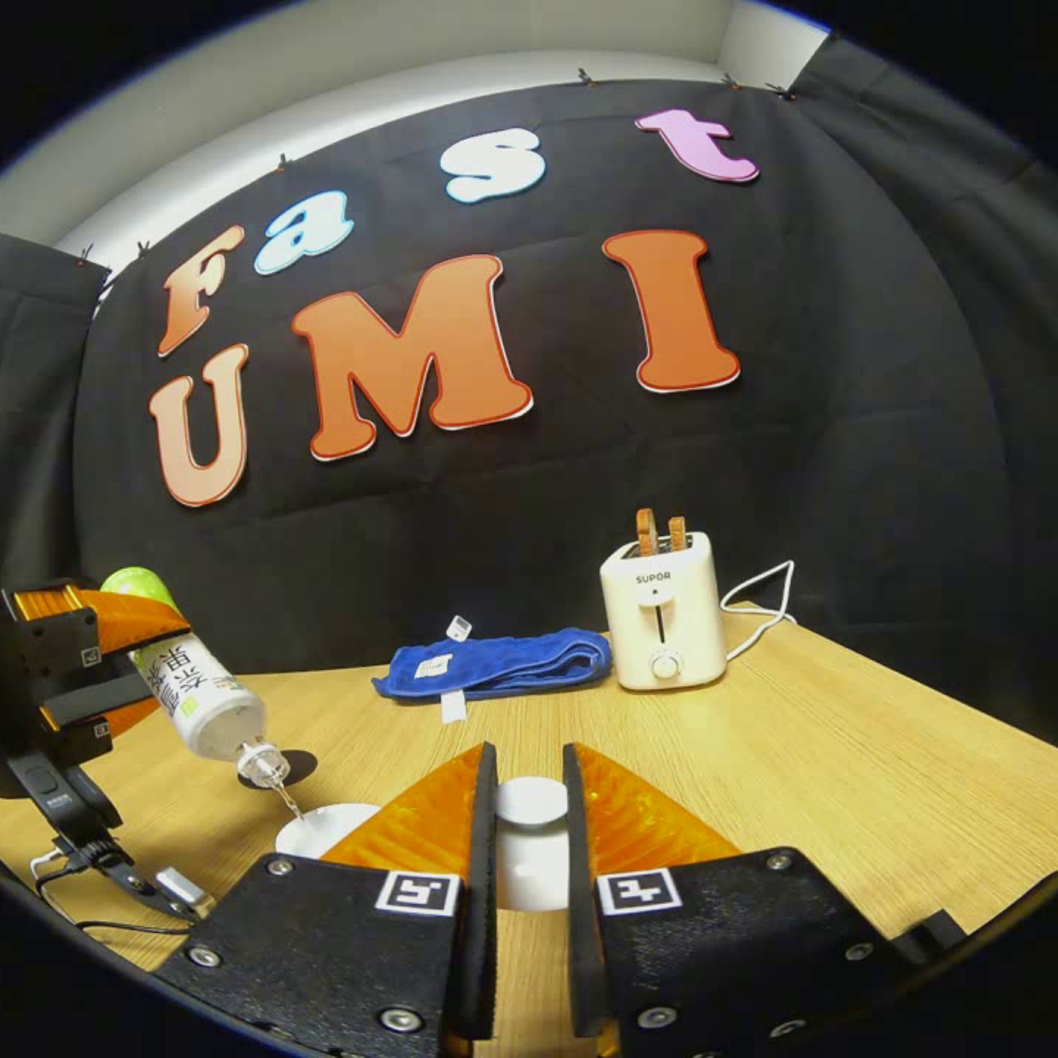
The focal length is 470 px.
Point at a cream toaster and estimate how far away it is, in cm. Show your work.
Location: (664, 610)
Endpoints: (605, 607), (718, 592)
Size in the image = √((718 - 605)² + (607 - 592)²) = 114 px
Real size ≈ 10.8 cm
Depth = focal length · real size / size in the image = 470 · 10.8 / 114 = 44.5 cm
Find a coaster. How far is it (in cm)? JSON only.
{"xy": [304, 763], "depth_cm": 37.8}
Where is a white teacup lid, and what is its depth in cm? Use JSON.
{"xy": [534, 798], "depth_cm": 11.4}
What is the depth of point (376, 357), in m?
0.620
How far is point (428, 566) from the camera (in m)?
0.663
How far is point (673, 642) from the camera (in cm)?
41.1
